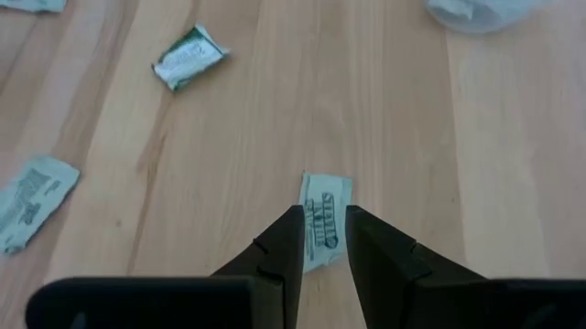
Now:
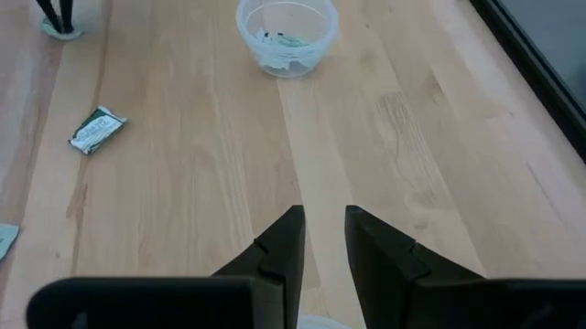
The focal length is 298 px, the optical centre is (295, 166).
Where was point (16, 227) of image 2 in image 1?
[76, 170]
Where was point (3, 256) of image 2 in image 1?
[56, 207]
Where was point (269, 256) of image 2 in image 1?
on the gripper
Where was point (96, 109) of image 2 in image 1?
[193, 27]
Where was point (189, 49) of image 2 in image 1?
out of view
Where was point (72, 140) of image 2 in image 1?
[157, 65]
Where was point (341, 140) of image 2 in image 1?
[537, 147]
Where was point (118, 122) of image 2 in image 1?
[218, 54]
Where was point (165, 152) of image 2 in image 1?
[274, 108]
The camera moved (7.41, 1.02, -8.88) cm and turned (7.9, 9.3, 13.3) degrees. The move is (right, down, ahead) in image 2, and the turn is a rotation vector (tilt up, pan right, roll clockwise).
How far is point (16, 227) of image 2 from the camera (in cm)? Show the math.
In image 1: (76, 170)
Lens distortion: small
Without the rotation = (76, 170) rotated by (-7.9, -9.3, -13.3) degrees = (-3, 281)
Disparity in y = 281 - 227 = 54 px
Pixels from centre = 281 - 166 = 115 px
Depth = (focal length * move down - pixels from centre * move ahead) / disparity = (298 * 1.02 - 115 * (-8.88)) / 54 = (303.96 - (-1021.2)) / 54 = 1325.16 / 54 = 24.5 cm
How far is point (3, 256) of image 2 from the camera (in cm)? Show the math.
In image 1: (56, 207)
Lens distortion: small
Without the rotation = (56, 207) rotated by (-7.9, -9.3, -13.3) degrees = (-25, 333)
Disparity in y = 333 - 256 = 77 px
Pixels from centre = 333 - 166 = 167 px
Depth = (focal length * move down - pixels from centre * move ahead) / disparity = (298 * 1.02 - 167 * (-8.88)) / 77 = (303.96 - (-1482.96)) / 77 = 1786.92 / 77 = 23.2 cm
